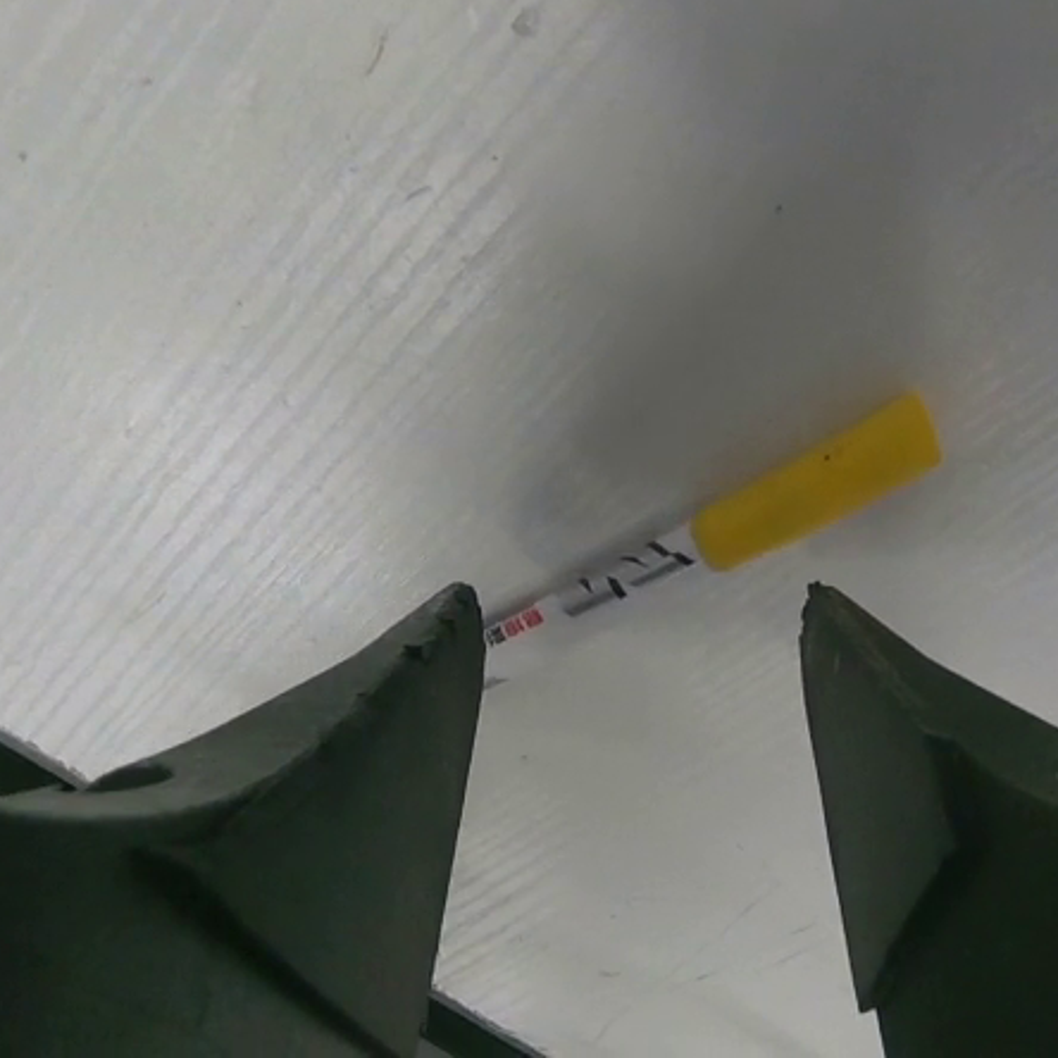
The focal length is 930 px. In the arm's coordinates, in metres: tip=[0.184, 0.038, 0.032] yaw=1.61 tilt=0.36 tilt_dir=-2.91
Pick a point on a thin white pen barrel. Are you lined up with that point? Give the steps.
Thin white pen barrel: pixel (661, 558)
Where the gripper would land: (648, 559)
Error right in the image ≈ 0.002 m
Error up in the image ≈ 0.000 m
Image right, in the arm's axes = (cos(yaw), sin(yaw)) = (cos(1.61), sin(1.61)) = (-0.039, 0.999)
Image up, in the arm's axes = (-sin(yaw), cos(yaw)) = (-0.999, -0.039)
Move = error right × image right + error up × image up = 0.002 × (-0.039, 0.999) + 0.000 × (-0.999, -0.039) = (0.000, 0.002) m
Goal = tip + move = (0.184, 0.038) + (0.000, 0.002) = (0.184, 0.040) m
Length of the move = √(0.000² + 0.002²) = 0.002 m
Lined up (within 0.02 m)? 0.002 < 0.02, so yes
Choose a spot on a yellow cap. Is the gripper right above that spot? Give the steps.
Yellow cap: pixel (882, 451)
Where the gripper would land: (648, 559)
Error right in the image ≈ 0.036 m
Error up in the image ≈ 0.024 m
Image right, in the arm's axes = (cos(yaw), sin(yaw)) = (cos(1.61), sin(1.61)) = (-0.039, 0.999)
Image up, in the arm's axes = (-sin(yaw), cos(yaw)) = (-0.999, -0.039)
Move = error right × image right + error up × image up = 0.036 × (-0.039, 0.999) + 0.024 × (-0.999, -0.039) = (-0.025, 0.035) m
Goal = tip + move = (0.184, 0.038) + (-0.025, 0.035) = (0.159, 0.073) m
Length of the move = √((-0.025)² + 0.035²) = 0.043 m
Lined up (within 0.02 m)? 0.043 ≥ 0.02, so no
